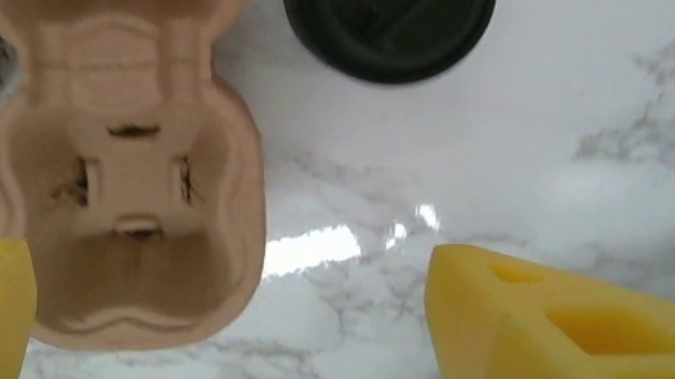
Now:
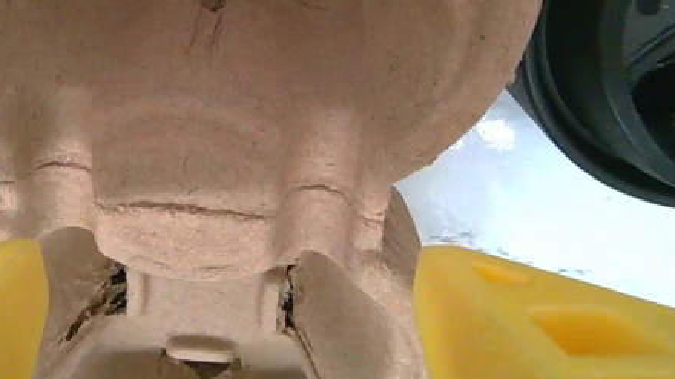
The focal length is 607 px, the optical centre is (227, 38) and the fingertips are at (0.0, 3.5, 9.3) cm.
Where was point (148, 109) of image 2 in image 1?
[94, 22]
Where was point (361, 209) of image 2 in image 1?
[199, 60]
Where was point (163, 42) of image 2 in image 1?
[100, 4]
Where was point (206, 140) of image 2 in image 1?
[122, 30]
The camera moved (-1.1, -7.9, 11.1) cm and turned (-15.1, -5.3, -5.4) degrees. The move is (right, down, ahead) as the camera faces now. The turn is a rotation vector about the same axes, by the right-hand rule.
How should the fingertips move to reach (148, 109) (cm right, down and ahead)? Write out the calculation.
In image 1: (94, 22)
Lens distortion: small
Corrected for the turn = (94, 22) rotated by (15.1, 5.3, 5.4) degrees = (157, -152)
Parallax in y = -152 - 109 = -261 px
Pixels from centre = -152 - 38 = -190 px
Depth = (focal length * move down - pixels from centre * move ahead) / parallax = (607 * (-7.9) - (-190) * 11.1) / (-261) = (-4795.3 - (-2109)) / (-261) = -2686.3 / (-261) = 10.3 cm
Right of the camera = (x - centre x) * depth / focal length = (148 - 227) * 10.3 / 607 = -1.3 cm
Down from the camera = (y - centre y) * depth / focal length = (109 - 38) * 10.3 / 607 = 1.2 cm
From the fingertips = (right, down, depth) - fingertips = (-1.3, 1.2, 10.3) - (0.0, 3.5, 9.3) = (-1.3, -2.3, 1.0) cm
Is that point where the fingertips would close? no
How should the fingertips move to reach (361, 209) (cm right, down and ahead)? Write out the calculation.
In image 1: (199, 60)
Lens distortion: small
Corrected for the turn = (199, 60) rotated by (15.1, 5.3, 5.4) degrees = (261, -102)
Parallax in y = -102 - 209 = -311 px
Pixels from centre = -102 - 38 = -140 px
Depth = (focal length * move down - pixels from centre * move ahead) / parallax = (607 * (-7.9) - (-140) * 11.1) / (-311) = (-4795.3 - (-1554)) / (-311) = -3241.3 / (-311) = 10.4 cm
Right of the camera = (x - centre x) * depth / focal length = (361 - 227) * 10.4 / 607 = 2.3 cm
Down from the camera = (y - centre y) * depth / focal length = (209 - 38) * 10.4 / 607 = 2.9 cm
From the fingertips = (right, down, depth) - fingertips = (2.3, 2.9, 10.4) - (0.0, 3.5, 9.3) = (2.3, -0.6, 1.1) cm
Is that point where the fingertips would close? maybe
